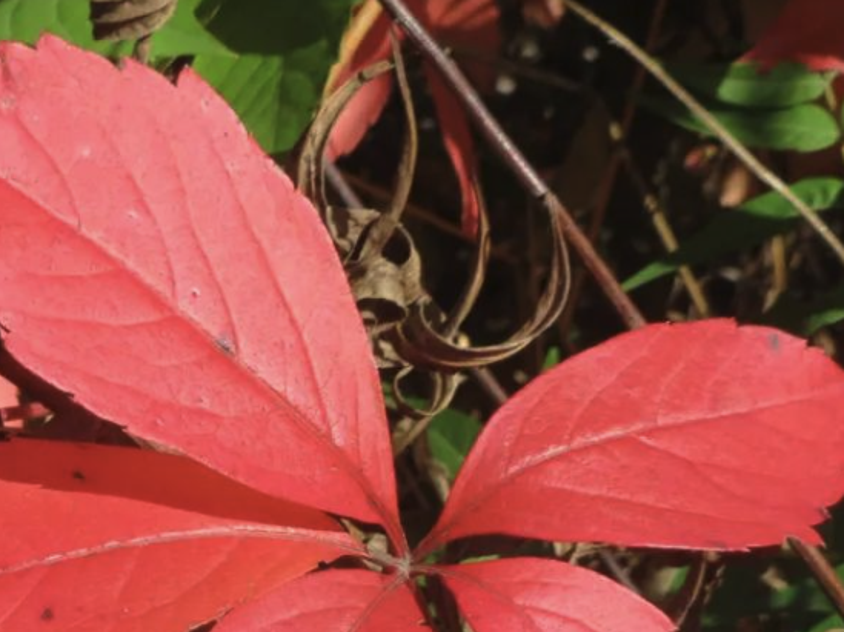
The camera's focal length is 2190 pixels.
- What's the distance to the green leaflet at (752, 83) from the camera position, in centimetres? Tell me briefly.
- The green leaflet at (752, 83) lies at roughly 34.1cm from the camera.
